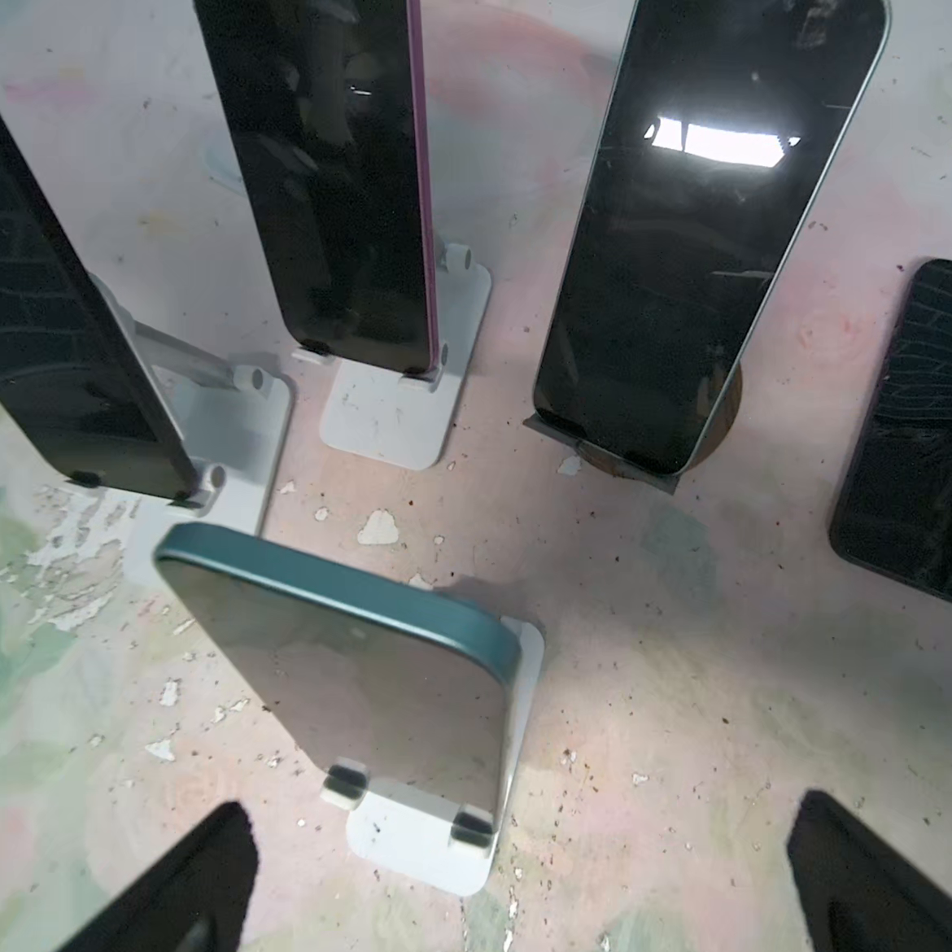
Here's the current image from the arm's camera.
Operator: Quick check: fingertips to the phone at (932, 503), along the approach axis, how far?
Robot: 16.3 centimeters
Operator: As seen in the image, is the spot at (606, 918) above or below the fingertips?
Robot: below
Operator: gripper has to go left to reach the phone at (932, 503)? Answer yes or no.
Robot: no
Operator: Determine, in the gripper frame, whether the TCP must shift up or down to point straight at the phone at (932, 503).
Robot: down
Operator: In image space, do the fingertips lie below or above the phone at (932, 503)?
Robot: below
